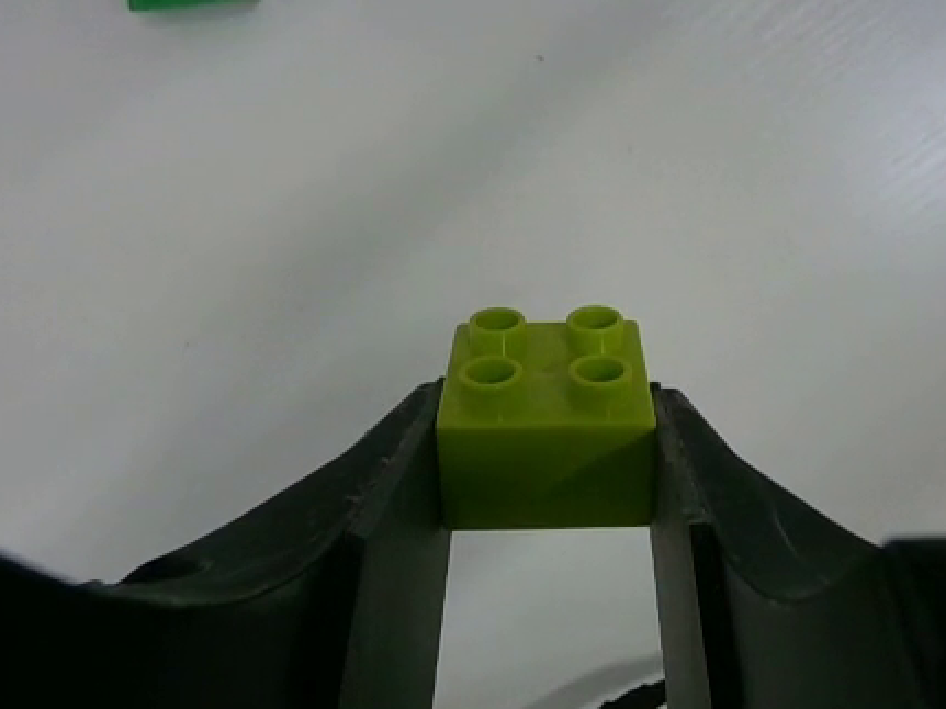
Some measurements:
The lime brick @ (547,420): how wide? 3.2 centimeters.
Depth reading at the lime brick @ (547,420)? 12.6 centimeters.
